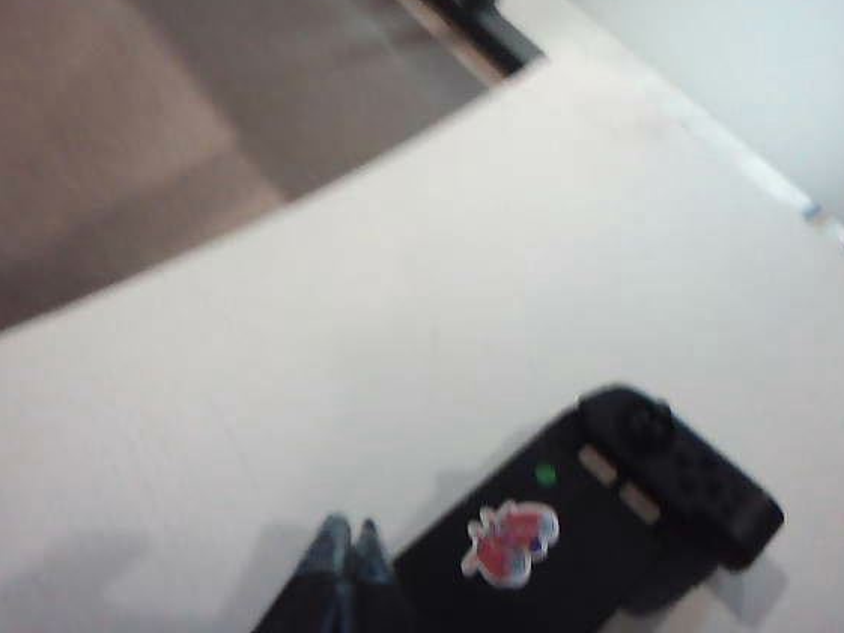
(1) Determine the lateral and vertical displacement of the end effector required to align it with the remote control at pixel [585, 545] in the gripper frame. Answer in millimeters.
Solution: The in-plane displacement from the gripper axis to the remote control at pixel [585, 545] amounts to 87 millimeters right and 187 millimeters down.
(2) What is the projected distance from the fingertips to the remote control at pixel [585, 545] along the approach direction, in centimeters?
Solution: Approx. 15.6 centimeters.
